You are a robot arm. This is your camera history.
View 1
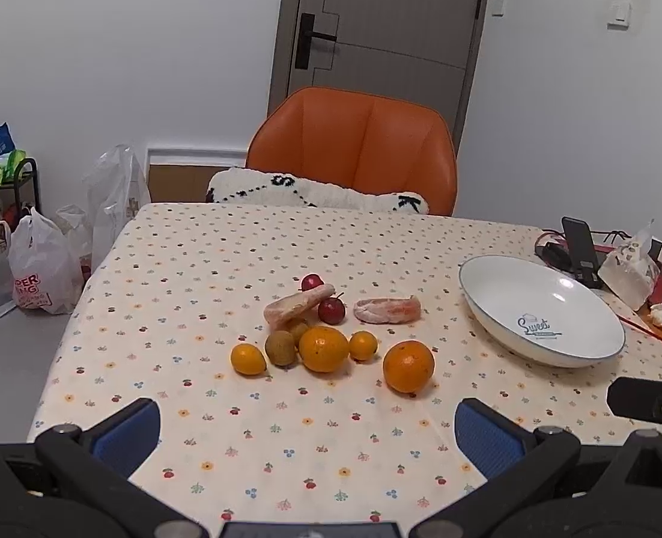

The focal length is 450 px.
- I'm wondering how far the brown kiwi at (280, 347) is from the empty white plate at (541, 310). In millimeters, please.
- Somewhere around 328mm.
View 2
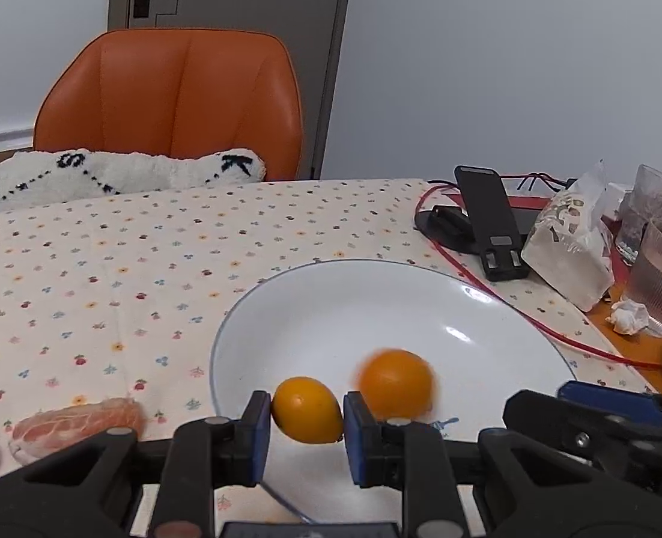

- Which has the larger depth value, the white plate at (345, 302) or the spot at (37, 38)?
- I'd go with the spot at (37, 38).
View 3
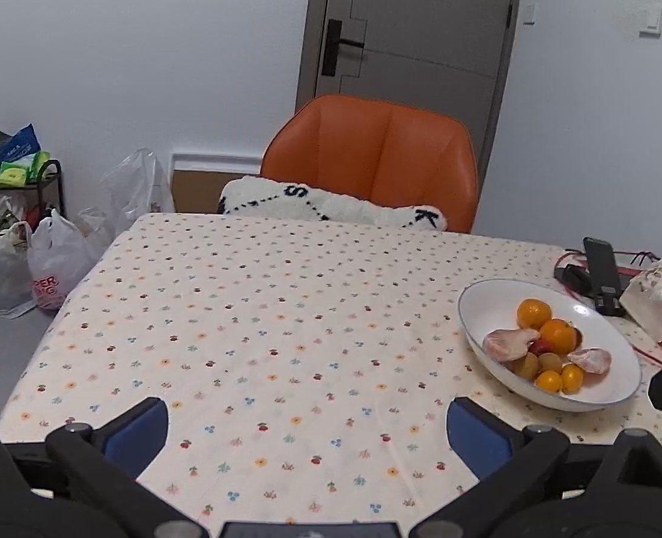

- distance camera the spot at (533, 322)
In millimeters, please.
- That's 436mm.
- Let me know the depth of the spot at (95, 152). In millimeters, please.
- Maybe 1668mm.
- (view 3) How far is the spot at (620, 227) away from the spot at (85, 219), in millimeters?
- About 1864mm, straight-line.
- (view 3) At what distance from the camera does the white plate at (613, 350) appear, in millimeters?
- I'd estimate 403mm.
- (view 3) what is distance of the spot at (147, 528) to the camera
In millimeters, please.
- I'd estimate 56mm.
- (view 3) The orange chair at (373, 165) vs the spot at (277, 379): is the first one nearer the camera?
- no
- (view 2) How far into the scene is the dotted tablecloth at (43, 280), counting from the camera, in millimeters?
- Somewhere near 288mm.
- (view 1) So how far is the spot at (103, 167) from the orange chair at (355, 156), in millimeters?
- About 987mm apart.
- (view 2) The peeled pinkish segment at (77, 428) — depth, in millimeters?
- Approximately 171mm.
